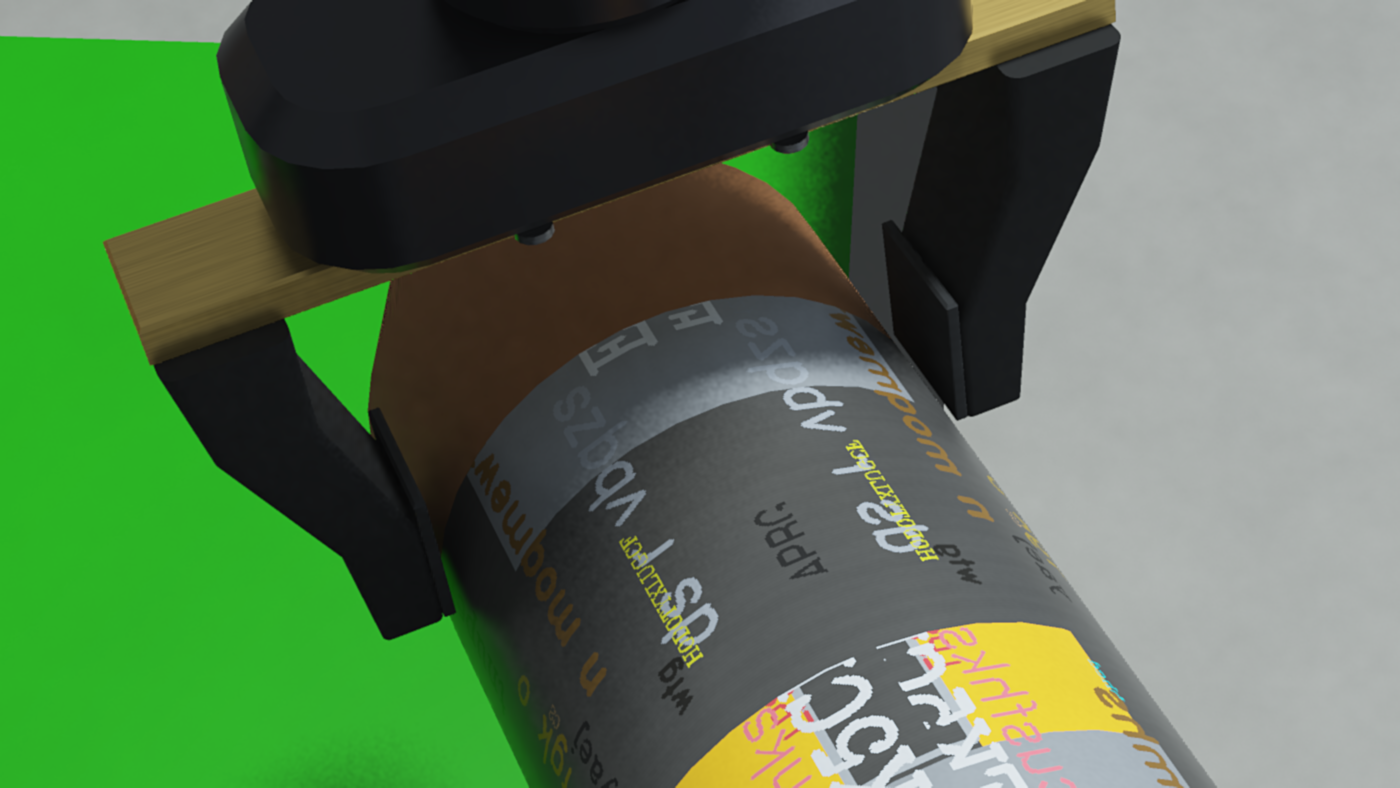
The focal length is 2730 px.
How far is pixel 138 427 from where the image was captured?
2.576 feet

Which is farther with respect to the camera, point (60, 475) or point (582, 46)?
point (60, 475)

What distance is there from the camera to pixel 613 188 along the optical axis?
326 mm

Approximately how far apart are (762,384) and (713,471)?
17mm

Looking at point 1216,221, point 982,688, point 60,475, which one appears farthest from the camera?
point 1216,221

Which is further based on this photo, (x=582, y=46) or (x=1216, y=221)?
(x=1216, y=221)

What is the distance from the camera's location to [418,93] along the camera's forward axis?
1.026 feet

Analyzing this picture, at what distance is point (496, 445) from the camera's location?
37.0 cm

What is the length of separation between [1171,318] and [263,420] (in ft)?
5.31

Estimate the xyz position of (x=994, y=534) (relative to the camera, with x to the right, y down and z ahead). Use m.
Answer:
(0.037, 0.018, 0.345)

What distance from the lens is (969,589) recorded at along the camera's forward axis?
331 millimetres

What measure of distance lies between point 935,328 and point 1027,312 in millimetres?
1549

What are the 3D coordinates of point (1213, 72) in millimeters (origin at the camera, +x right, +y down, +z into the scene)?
(384, -240, 2041)

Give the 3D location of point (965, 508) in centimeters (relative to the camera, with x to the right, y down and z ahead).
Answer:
(3.4, 1.5, 34.7)

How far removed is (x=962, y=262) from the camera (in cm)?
37.7

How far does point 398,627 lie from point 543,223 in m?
0.07

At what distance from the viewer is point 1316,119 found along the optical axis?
2011mm

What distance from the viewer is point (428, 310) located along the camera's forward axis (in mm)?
392

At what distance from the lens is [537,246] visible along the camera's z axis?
385mm

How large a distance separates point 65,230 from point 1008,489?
1.09 meters

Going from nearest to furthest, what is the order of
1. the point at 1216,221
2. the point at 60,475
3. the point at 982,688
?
1. the point at 982,688
2. the point at 60,475
3. the point at 1216,221

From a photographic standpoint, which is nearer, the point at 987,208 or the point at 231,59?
the point at 231,59

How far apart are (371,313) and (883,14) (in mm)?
495
